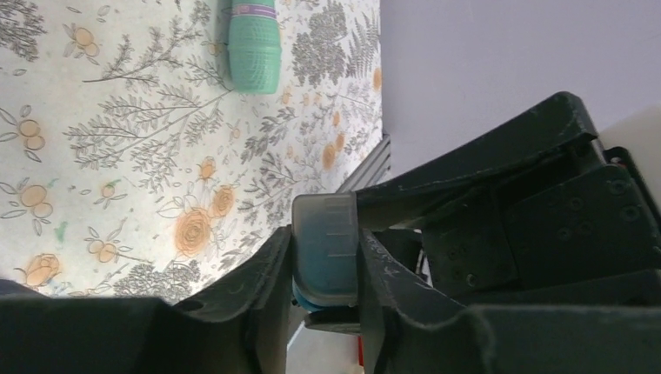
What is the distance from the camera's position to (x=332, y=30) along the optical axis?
49.2cm

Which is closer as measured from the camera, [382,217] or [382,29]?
[382,217]

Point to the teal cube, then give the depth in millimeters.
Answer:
[318,293], 123 millimeters

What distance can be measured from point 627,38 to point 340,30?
1.410 feet

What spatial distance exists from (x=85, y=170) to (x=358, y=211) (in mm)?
177

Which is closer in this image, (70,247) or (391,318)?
(391,318)

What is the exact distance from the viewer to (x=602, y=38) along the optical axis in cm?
56.3

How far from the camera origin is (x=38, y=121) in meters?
0.201

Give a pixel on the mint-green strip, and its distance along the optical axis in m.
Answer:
(252, 36), 0.299 m

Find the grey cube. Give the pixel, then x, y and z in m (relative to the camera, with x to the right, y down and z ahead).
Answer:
(325,223), at (-0.002, 0.013, 0.130)

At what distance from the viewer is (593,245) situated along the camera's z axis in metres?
0.134

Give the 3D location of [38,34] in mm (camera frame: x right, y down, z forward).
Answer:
(-154, -81, 196)

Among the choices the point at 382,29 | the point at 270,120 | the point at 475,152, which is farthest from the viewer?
the point at 382,29

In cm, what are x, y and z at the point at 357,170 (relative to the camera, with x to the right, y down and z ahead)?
(4.6, -2.9, 64.7)

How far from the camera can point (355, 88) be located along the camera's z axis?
0.589 meters

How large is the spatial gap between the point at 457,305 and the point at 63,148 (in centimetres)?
23.3

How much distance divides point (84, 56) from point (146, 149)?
70 millimetres

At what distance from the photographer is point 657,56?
0.547m

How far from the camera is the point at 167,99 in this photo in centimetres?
27.5

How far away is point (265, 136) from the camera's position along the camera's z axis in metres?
0.393
